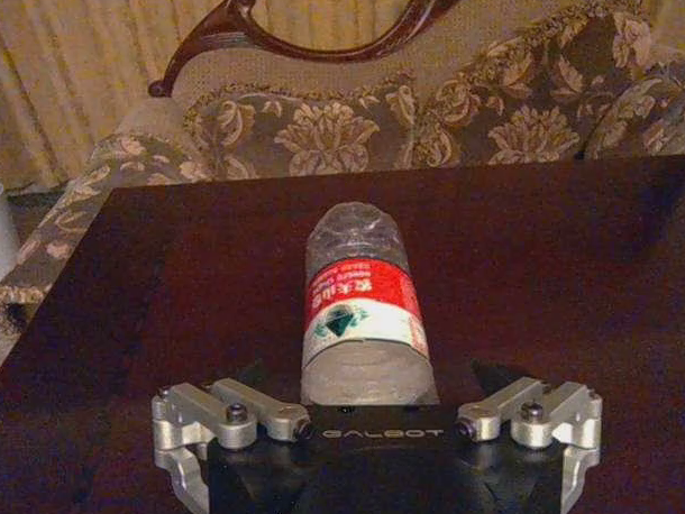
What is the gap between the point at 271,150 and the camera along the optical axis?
51.76 inches

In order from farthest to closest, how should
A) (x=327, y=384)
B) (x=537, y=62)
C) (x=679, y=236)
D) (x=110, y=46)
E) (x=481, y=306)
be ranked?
(x=110, y=46)
(x=537, y=62)
(x=679, y=236)
(x=481, y=306)
(x=327, y=384)

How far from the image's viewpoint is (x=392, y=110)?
4.495ft

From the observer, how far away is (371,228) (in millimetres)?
277

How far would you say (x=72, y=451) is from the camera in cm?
23.3

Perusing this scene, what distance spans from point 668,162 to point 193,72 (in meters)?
1.339

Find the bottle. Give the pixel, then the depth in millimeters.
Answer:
(361, 311), 224 millimeters

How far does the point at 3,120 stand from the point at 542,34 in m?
2.134

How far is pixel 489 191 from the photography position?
1.442 feet

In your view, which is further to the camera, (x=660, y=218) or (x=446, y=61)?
(x=446, y=61)

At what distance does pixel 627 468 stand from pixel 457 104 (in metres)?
1.286

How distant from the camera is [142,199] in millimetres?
442

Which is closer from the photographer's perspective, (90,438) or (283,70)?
(90,438)

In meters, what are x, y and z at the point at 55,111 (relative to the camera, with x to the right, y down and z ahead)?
(-1.250, -0.634, 1.931)

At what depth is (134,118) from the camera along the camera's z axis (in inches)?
51.78

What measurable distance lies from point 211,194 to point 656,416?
1.306ft

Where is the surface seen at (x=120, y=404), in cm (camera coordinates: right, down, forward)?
(-13.0, 8.6, 25.6)

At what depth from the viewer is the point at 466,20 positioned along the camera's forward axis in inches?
57.12
